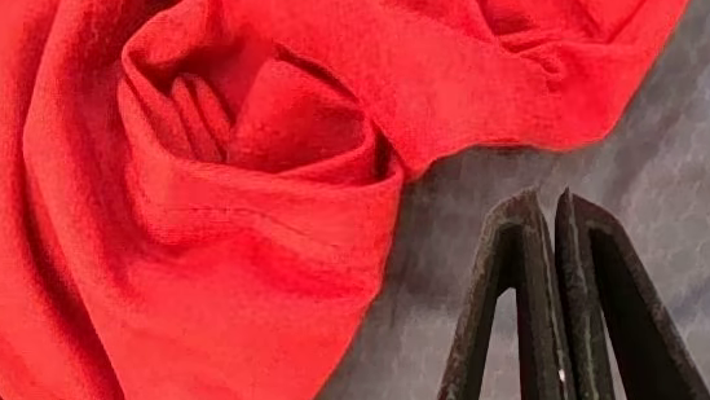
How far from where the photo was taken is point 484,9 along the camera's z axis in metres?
0.204

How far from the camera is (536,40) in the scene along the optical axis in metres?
0.195

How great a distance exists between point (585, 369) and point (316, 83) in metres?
0.124

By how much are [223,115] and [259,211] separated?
37 mm

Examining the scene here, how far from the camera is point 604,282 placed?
108 millimetres

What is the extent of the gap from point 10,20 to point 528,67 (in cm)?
12.5

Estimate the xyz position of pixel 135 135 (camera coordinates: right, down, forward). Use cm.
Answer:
(-4.9, -1.5, 19.9)

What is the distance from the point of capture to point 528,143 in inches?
7.46

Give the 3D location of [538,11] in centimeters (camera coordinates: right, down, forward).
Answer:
(4.5, -4.6, 20.0)

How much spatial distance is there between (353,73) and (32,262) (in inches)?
3.32

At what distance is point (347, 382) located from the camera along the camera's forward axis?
0.233 meters

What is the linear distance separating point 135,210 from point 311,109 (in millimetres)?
47

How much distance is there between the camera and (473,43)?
185mm

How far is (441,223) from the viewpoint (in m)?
0.220

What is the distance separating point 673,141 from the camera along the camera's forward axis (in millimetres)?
194

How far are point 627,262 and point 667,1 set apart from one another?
10.6 cm

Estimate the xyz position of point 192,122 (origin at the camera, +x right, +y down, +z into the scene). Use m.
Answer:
(-0.039, -0.019, 0.214)

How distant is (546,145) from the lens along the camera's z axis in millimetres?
192
